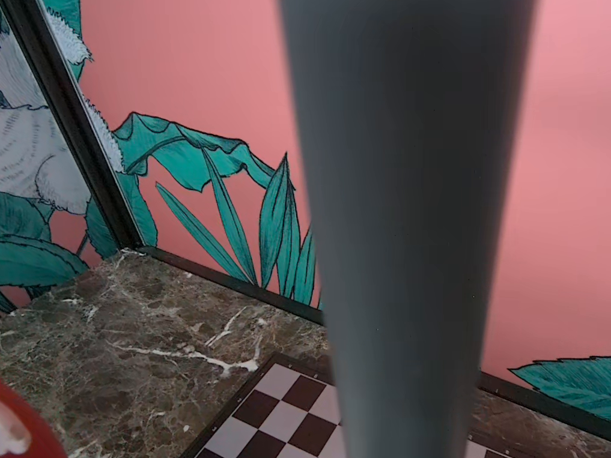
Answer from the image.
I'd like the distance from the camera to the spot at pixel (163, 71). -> approx. 54.9 centimetres
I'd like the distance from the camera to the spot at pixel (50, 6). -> approx. 62.7 centimetres
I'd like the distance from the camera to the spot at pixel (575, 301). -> approx. 32.4 centimetres
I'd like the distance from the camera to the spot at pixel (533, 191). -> approx. 31.3 centimetres
